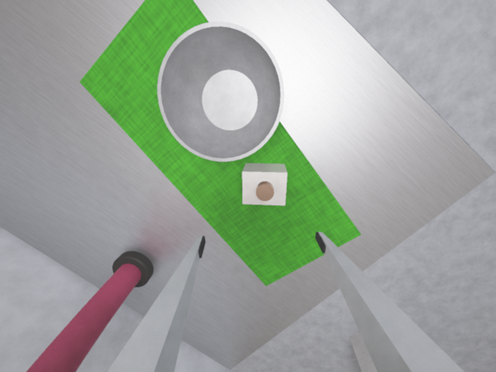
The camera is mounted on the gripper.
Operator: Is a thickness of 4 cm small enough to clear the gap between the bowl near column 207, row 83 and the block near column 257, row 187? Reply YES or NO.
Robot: NO
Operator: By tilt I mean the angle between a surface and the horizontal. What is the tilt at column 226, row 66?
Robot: around 58 deg
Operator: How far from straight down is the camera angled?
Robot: around 20 deg
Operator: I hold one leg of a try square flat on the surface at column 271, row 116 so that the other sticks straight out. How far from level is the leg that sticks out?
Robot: around 20 deg
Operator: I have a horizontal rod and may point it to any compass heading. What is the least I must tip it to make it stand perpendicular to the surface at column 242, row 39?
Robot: around 17 deg
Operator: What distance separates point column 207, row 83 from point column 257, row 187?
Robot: around 20 cm
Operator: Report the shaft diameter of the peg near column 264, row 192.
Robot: around 3 cm
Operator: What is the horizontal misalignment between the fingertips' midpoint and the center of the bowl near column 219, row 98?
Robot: around 13 cm
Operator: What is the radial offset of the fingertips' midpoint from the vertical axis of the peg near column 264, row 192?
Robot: around 2 cm
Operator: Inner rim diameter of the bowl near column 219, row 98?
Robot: around 16 cm
